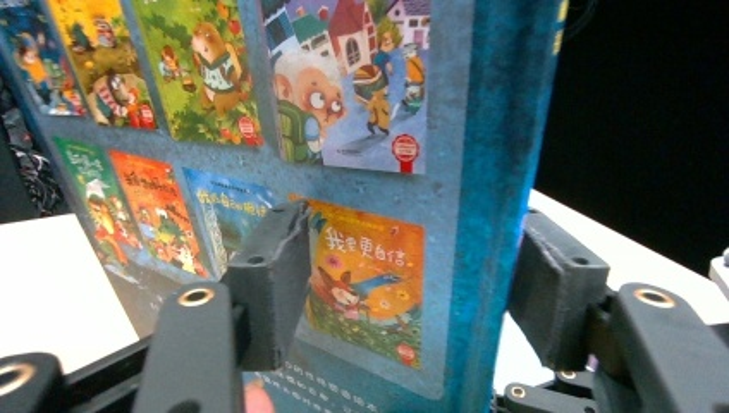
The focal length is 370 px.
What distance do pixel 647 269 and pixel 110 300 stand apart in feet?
1.92

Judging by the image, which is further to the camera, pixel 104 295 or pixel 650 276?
pixel 650 276

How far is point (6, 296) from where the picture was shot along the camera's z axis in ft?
1.13

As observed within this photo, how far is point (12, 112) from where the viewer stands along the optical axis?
141.8 centimetres

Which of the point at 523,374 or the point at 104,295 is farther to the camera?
the point at 104,295

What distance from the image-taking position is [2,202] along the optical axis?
3.947 feet

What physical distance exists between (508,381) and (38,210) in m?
1.63

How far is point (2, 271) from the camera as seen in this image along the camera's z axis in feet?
1.23

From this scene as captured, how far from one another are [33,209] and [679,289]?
5.634ft

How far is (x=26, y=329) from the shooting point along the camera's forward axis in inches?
12.40

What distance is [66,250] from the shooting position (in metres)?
0.41

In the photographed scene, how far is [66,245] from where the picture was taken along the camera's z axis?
41.8 centimetres

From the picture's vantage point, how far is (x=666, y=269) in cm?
44.7

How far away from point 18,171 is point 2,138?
0.358 feet

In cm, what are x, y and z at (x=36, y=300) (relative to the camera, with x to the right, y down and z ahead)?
(-30.4, 8.6, 34.3)

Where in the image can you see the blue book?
(361,172)

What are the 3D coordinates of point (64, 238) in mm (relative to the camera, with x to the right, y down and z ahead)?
(-348, 35, 428)
